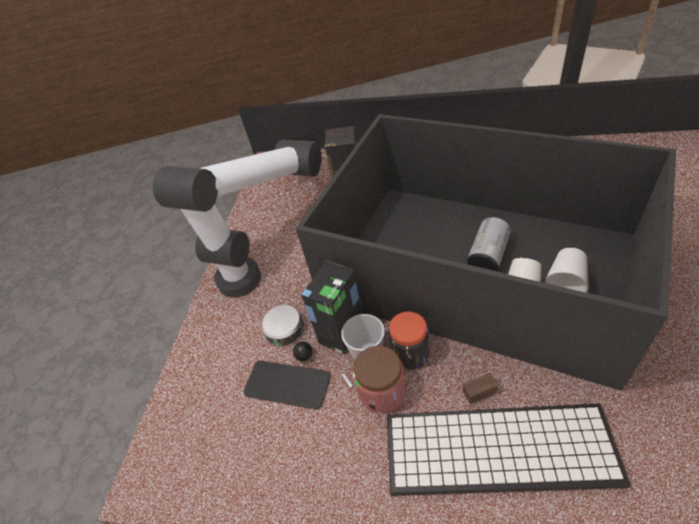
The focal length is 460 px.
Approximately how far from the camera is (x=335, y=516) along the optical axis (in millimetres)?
729

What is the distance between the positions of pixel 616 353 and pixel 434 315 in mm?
300

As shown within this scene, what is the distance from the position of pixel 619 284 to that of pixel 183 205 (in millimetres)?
868

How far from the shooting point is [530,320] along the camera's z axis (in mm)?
763

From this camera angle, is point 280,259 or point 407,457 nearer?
point 407,457

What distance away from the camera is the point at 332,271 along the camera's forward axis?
33.61 inches

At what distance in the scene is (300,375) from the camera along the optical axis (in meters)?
0.897

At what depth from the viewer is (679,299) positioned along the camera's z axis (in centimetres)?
89.6

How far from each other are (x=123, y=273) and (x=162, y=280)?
0.774ft

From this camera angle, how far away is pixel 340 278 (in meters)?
0.840

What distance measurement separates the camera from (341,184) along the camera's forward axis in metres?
0.973

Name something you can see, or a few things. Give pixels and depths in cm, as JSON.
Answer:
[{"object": "can", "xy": [489, 244], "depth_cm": 97.0}, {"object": "box", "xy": [332, 303], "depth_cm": 80.6}, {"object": "jar", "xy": [379, 379], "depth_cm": 77.1}]

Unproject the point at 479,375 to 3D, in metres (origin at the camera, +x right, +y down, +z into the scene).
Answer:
(0.239, 0.208, 0.852)

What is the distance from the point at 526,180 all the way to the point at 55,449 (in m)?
1.873

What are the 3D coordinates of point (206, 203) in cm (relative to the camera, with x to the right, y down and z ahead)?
(-26.7, -10.9, 86.6)

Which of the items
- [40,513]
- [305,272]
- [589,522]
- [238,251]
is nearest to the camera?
[589,522]

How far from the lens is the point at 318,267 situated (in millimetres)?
929

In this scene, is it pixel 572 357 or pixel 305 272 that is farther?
pixel 305 272
